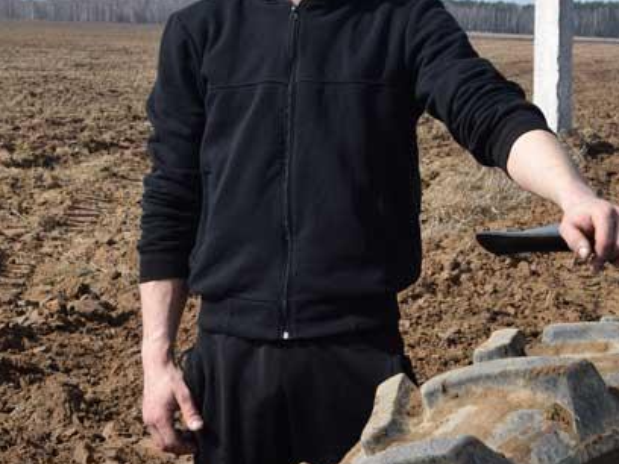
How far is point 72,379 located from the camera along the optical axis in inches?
264

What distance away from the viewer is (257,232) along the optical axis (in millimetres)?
3478

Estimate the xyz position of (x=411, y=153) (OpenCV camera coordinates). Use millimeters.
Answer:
(238, -181, 3581)

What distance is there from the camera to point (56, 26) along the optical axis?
187 ft

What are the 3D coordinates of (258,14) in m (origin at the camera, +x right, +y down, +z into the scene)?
(-0.12, -0.50, 3.53)

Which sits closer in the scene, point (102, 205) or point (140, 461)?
point (140, 461)

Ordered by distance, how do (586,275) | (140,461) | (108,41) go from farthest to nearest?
(108,41)
(586,275)
(140,461)

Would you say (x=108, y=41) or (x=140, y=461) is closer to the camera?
(x=140, y=461)

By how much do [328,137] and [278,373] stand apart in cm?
54

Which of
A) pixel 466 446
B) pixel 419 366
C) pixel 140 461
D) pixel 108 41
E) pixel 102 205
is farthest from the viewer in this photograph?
pixel 108 41

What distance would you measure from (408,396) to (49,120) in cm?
1306

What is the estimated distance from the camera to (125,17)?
228ft

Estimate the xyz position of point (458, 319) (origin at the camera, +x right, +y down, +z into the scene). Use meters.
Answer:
(0.72, 0.42, 7.46)

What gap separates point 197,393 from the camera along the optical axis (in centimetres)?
368

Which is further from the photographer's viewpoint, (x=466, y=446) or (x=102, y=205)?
(x=102, y=205)

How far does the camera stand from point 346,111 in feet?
11.2

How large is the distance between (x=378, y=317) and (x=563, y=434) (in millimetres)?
920

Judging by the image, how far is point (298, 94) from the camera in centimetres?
344

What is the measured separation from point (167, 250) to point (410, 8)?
82cm

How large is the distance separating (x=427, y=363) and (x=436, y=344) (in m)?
0.26

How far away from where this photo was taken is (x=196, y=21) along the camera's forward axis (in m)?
3.60

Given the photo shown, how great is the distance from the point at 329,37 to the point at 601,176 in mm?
7166

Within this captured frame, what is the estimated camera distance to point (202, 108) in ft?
11.9
